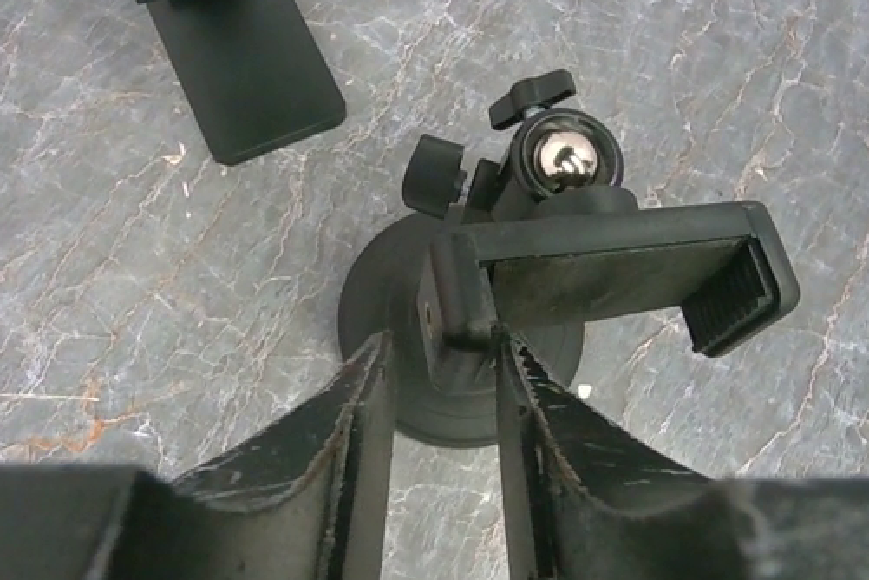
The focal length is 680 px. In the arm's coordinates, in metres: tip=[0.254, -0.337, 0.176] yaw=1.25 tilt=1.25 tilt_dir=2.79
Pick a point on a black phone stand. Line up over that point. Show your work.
Black phone stand: pixel (261, 89)
Where the gripper would land: (446, 349)
Gap right in the image ~ -0.081 m
Gap up in the image ~ 0.167 m
Image right, in the arm's axes = (cos(yaw), sin(yaw)) = (cos(1.25), sin(1.25)) = (0.315, 0.949)
Image up, in the arm's axes = (-sin(yaw), cos(yaw)) = (-0.949, 0.315)
Move = gap right * image right + gap up * image up = -0.081 * (0.315, 0.949) + 0.167 * (-0.949, 0.315) = (-0.184, -0.024) m
New position = tip + move = (0.254, -0.337) + (-0.184, -0.024) = (0.070, -0.361) m
Distance to move = sqrt((-0.184)**2 + (-0.024)**2) = 0.186 m
Lined up before the move (within 0.02 m)? 0.186 >= 0.02, so no
